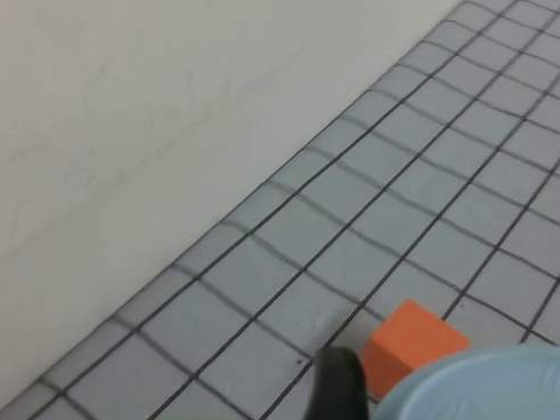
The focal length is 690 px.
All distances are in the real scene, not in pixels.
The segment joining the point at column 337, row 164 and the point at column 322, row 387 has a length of 47.0 centimetres.
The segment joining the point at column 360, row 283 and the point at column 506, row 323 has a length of 9.7 centimetres.
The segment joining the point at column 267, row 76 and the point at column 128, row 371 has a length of 20.9 centimetres.
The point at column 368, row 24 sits 55.5 centimetres from the camera.
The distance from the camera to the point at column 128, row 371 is 41.0 centimetres.
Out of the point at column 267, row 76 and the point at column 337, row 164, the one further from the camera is the point at column 337, row 164.
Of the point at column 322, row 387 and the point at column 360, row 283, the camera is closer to the point at column 322, row 387.
